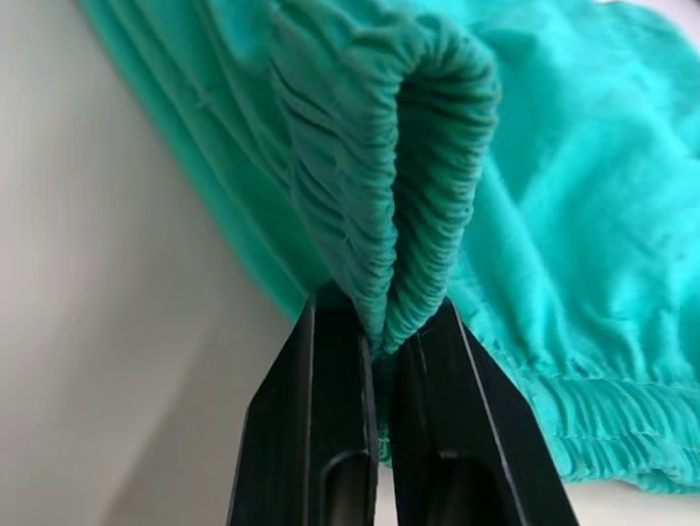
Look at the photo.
| depth of the surface at 491,251 | 13 centimeters |
| depth of the surface at 692,96 | 25 centimeters |
| depth of the surface at 518,298 | 12 centimeters |
